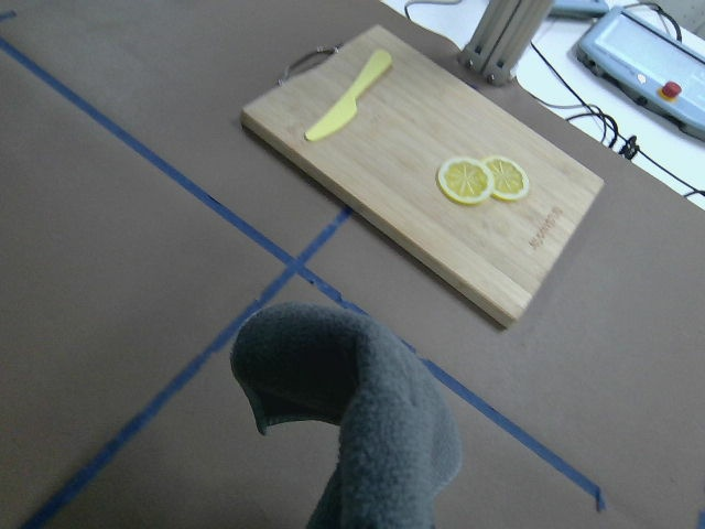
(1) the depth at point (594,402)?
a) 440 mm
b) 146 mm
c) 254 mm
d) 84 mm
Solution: a
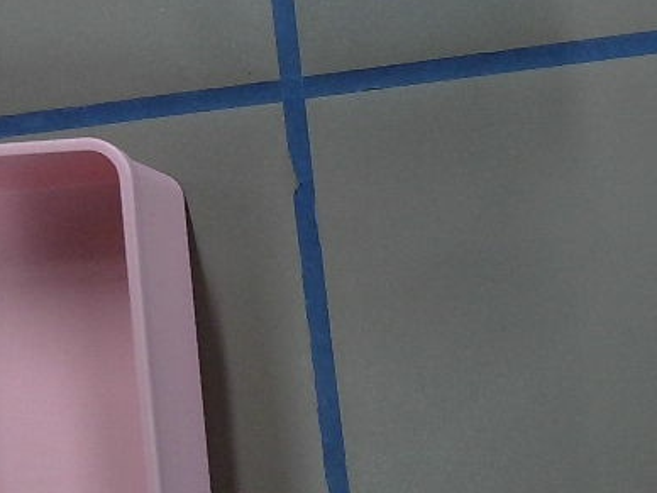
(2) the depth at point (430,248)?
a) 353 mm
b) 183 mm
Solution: a
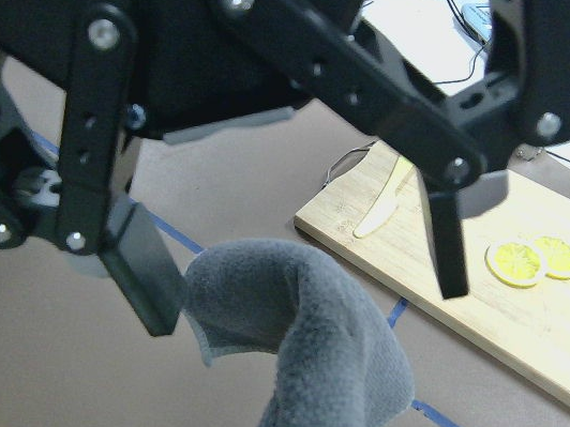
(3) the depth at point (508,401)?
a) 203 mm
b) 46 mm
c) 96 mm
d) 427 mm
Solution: d
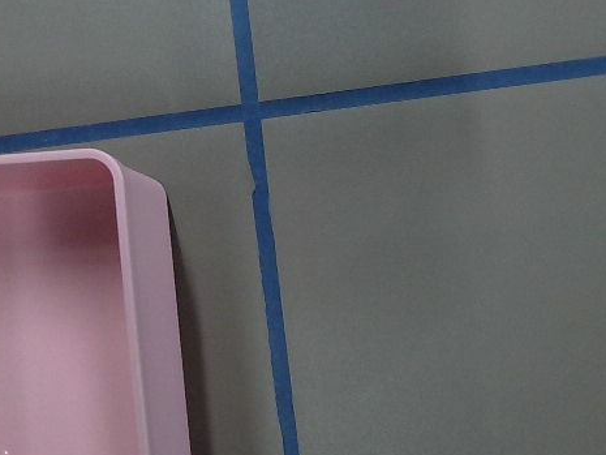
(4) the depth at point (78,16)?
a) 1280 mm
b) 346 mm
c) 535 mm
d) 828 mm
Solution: b
